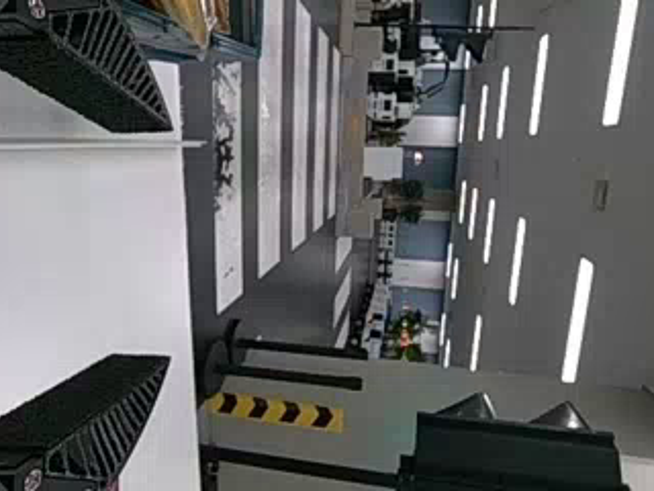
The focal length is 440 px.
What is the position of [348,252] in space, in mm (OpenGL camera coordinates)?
(399, -133, -8335)

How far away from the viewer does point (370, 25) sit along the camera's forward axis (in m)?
6.211

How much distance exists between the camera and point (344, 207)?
6.828 metres

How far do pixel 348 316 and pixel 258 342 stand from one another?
6418 mm

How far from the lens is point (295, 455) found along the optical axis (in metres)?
2.554

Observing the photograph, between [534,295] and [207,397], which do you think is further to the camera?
[534,295]

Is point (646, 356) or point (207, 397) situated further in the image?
point (646, 356)

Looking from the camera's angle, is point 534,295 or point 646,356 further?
point 534,295

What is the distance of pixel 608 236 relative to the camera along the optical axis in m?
3.570

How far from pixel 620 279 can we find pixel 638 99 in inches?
52.77

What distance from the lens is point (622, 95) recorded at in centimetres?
349.3

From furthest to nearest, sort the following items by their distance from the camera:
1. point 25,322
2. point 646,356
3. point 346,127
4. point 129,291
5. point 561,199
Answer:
1. point 346,127
2. point 561,199
3. point 646,356
4. point 129,291
5. point 25,322

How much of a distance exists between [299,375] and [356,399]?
0.435 meters

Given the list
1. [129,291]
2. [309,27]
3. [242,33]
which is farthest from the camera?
[309,27]

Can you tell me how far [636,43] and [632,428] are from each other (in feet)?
9.166

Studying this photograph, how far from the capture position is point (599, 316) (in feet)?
11.779

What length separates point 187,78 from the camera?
2.088 m

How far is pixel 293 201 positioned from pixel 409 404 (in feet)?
7.233

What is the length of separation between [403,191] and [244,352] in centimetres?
1033.9

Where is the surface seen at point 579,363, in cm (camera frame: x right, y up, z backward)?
(222.9, -104.0, -389.4)

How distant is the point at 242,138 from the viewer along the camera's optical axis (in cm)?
281.8

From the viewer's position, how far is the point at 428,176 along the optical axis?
12.538 meters

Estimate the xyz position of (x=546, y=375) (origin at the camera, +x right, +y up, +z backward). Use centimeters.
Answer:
(235.2, -139.3, -472.9)
